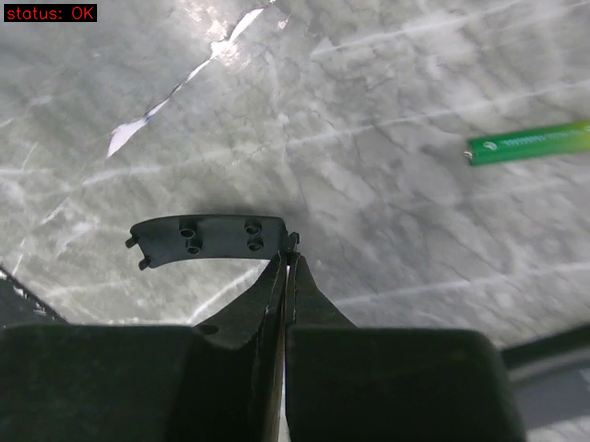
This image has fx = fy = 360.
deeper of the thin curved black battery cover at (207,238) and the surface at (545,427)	The surface at (545,427).
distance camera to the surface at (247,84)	13 cm.
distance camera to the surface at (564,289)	15 cm.
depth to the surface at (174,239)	15 cm.
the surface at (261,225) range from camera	15 cm.
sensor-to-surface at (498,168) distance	13 cm.
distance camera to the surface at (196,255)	15 cm.
